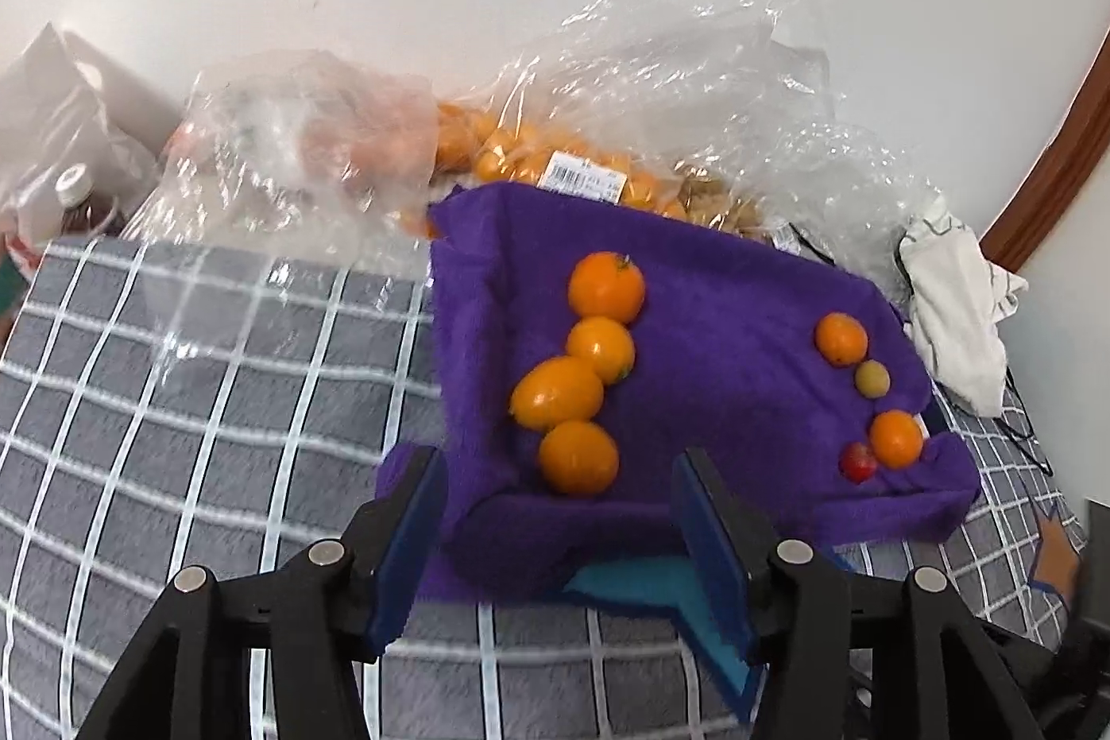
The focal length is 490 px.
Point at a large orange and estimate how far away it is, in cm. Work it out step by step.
Pixel: (605, 284)
Opposite edges: (570, 280), (644, 292)
Size in the image = sqrt((644 - 570)^2 + (292 - 280)^2) = 75 px
Real size ≈ 4.1 cm
Distance = focal length * real size / size in the image = 490 * 4.1 / 75 = 26.8 cm
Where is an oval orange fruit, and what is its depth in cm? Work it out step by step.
Pixel: (561, 389)
Opposite edges: (509, 404), (601, 380)
Size in the image = sqrt((601 - 509)^2 + (404 - 380)^2) = 95 px
Real size ≈ 4.2 cm
Distance = focal length * real size / size in the image = 490 * 4.2 / 95 = 21.7 cm
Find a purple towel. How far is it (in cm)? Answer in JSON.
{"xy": [733, 377], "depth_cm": 27.9}
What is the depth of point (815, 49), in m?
0.348
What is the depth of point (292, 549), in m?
0.152
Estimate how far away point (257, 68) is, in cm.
23.9
